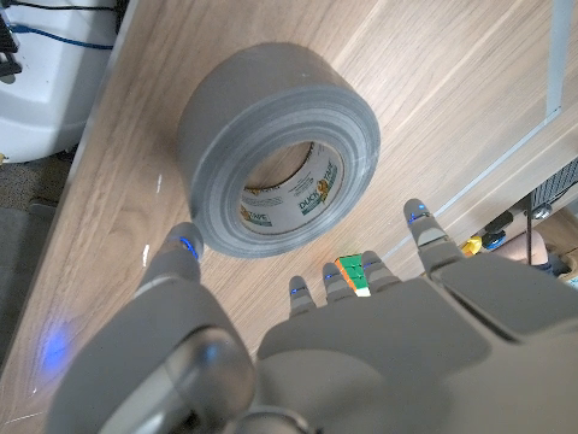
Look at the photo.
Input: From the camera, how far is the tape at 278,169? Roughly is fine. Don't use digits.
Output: twenty-four centimetres
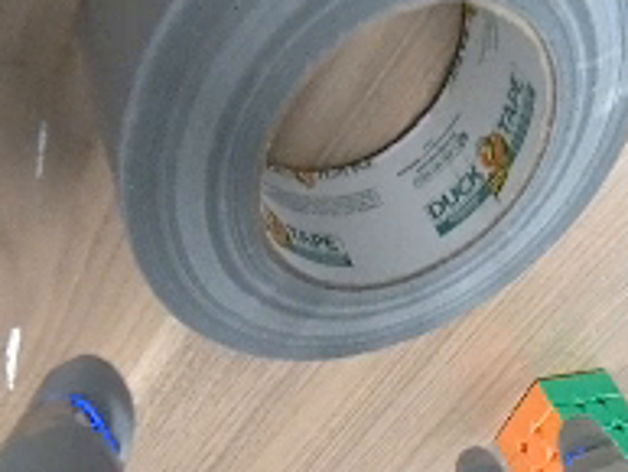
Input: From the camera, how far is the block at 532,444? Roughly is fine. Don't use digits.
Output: thirty-nine centimetres
